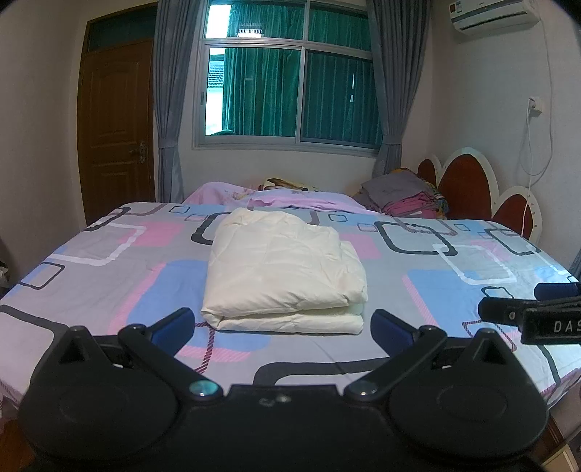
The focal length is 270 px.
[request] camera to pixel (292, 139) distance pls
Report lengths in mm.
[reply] 2066 millimetres
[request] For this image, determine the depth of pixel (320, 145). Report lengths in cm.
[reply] 208.7 centimetres
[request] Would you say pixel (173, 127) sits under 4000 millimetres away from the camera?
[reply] yes
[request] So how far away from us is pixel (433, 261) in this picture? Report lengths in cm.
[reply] 64.3 centimetres
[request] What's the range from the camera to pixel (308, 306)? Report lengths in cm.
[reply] 35.4 centimetres
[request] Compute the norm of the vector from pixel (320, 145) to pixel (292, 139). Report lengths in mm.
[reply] 232 millimetres
